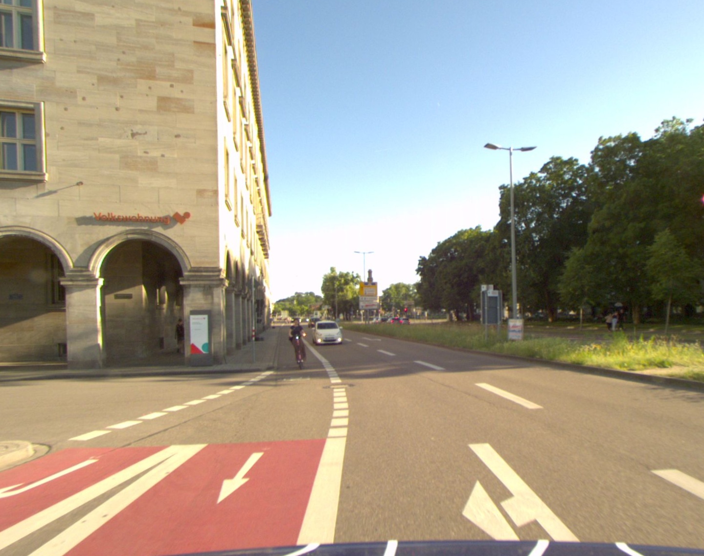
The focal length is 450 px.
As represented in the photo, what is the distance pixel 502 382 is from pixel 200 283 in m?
10.7

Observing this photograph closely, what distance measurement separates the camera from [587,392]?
842 cm

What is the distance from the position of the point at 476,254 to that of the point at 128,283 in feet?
175

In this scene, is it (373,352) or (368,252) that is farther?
(368,252)

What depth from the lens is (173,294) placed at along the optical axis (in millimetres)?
24227

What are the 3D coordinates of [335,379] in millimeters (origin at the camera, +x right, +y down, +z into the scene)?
(-401, 2967, 12791)

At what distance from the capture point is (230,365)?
16689 mm

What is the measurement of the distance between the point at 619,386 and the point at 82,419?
35.0 feet

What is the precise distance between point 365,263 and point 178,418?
4235 cm

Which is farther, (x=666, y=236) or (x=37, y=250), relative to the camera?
(x=666, y=236)

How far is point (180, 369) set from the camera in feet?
51.3

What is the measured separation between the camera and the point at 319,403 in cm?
908

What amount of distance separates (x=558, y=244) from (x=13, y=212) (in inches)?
1914

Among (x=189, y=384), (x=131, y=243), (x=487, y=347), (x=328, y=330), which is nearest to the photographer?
(x=189, y=384)

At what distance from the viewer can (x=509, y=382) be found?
33.9 feet

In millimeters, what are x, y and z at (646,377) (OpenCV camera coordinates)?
(6768, 2261, 9421)

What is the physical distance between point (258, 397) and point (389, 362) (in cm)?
691

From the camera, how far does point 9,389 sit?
12.9 m

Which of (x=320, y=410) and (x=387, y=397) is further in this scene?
(x=387, y=397)

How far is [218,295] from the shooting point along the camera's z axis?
53.1 ft

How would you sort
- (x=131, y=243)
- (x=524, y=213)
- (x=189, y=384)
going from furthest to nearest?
(x=524, y=213) > (x=131, y=243) > (x=189, y=384)

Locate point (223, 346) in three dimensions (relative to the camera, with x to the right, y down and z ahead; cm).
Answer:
(-446, 251, 1618)

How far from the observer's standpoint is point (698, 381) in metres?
8.19
